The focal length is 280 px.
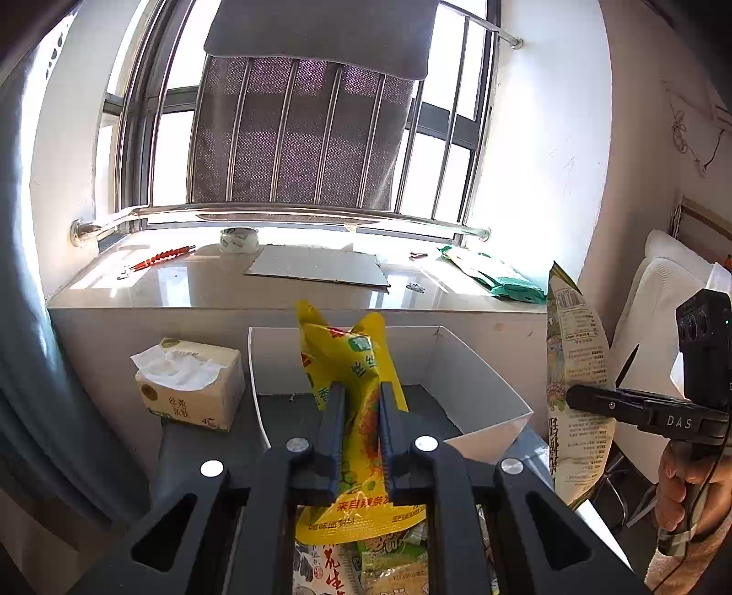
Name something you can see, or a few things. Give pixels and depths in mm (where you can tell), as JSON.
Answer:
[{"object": "tissue pack", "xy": [190, 384], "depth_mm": 276}, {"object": "yellow snack bag", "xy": [352, 361], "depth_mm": 120}, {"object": "white chair", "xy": [659, 293]}, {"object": "open white box", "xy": [476, 389], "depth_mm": 360}, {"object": "windowsill", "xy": [182, 283], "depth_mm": 420}]

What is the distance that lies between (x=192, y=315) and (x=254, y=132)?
556 mm

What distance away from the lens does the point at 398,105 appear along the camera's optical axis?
0.653 meters

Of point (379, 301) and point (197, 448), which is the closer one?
point (197, 448)

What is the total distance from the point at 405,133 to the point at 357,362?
84.0 cm

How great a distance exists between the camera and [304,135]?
0.647 metres

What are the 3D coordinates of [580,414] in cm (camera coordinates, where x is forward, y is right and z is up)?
(15.7, 16.9, -7.6)

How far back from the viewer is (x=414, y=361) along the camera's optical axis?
1.469 ft

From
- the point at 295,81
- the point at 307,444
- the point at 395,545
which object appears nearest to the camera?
the point at 307,444

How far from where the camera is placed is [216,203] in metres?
0.668

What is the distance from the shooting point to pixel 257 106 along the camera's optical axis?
1.861 ft

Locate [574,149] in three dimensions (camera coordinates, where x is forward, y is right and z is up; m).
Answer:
(0.509, 0.598, 0.464)

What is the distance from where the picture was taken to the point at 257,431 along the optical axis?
0.334 metres

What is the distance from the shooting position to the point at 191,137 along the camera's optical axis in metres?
0.550

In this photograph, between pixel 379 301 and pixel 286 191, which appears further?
pixel 286 191

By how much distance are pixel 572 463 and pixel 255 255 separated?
2.105ft

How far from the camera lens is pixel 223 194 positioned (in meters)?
0.671

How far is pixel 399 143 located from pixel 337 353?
808mm
